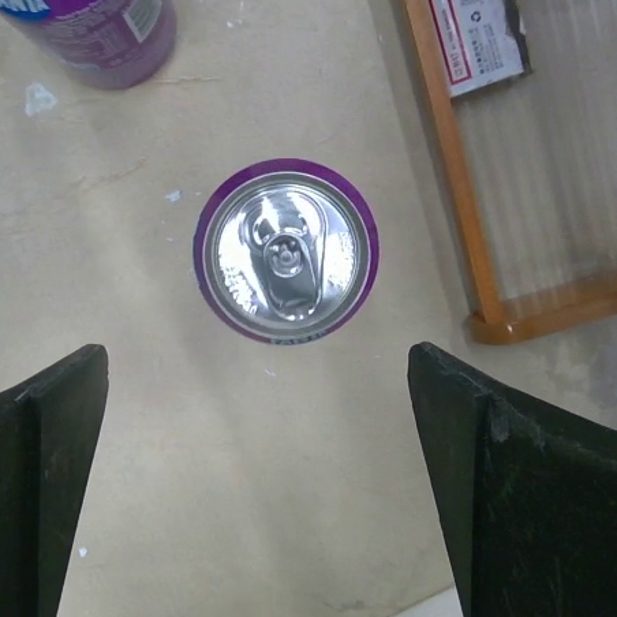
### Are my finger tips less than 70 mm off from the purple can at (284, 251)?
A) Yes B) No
A

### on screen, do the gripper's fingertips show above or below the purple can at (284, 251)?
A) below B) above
A

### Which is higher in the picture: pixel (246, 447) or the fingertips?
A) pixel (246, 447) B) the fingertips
B

